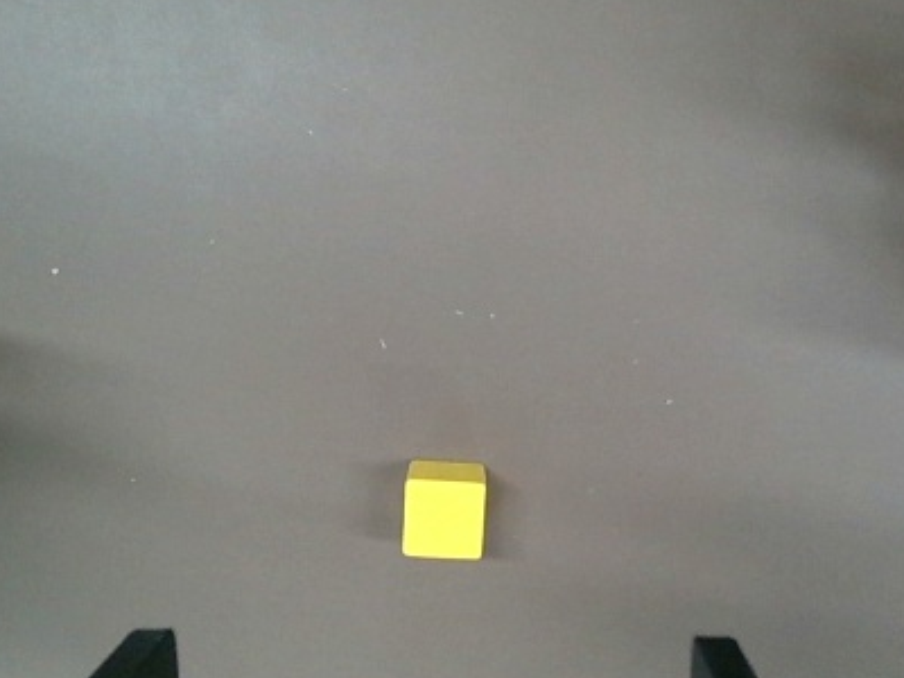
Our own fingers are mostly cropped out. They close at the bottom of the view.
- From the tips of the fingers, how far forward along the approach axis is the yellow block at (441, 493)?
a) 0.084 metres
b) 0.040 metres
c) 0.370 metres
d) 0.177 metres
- c
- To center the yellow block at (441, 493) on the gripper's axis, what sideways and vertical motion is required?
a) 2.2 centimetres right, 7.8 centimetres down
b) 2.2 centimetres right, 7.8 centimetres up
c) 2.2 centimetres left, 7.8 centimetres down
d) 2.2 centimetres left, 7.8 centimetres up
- c
